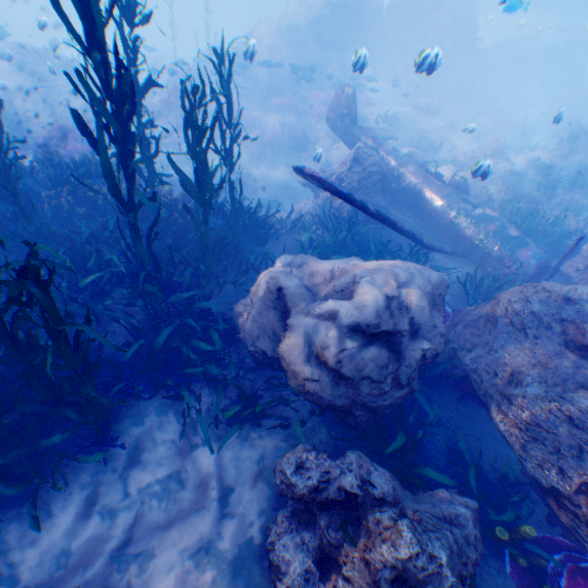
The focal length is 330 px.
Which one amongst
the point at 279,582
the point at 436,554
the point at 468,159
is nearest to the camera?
the point at 436,554

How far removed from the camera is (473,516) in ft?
11.2

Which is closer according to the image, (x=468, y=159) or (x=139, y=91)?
(x=139, y=91)

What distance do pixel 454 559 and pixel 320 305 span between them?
2.85 metres

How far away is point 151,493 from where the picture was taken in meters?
4.39

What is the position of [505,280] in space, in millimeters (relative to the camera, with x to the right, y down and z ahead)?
(5310, -327, 8020)

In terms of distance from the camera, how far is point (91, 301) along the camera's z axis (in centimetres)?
602

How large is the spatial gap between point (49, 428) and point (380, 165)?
32.8 ft

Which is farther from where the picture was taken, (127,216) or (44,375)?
(127,216)

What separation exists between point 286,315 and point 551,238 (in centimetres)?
1107

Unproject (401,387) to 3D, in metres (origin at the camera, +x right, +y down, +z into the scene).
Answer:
(1.51, 1.31, 4.49)

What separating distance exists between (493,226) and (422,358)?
6542 millimetres

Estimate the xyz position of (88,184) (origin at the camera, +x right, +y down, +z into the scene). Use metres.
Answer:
(-4.95, -2.64, 8.24)

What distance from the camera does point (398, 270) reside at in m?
4.74

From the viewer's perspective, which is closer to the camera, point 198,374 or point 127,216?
point 127,216

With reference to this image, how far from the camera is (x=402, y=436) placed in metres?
4.22

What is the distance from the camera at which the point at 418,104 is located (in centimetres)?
2296

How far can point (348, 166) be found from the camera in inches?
402

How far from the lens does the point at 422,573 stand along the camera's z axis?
2436 mm

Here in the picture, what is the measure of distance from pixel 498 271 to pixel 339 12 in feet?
81.0

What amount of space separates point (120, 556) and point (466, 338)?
5806mm

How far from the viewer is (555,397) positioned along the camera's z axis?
3980mm

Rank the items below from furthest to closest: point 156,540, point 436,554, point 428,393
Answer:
point 428,393, point 156,540, point 436,554
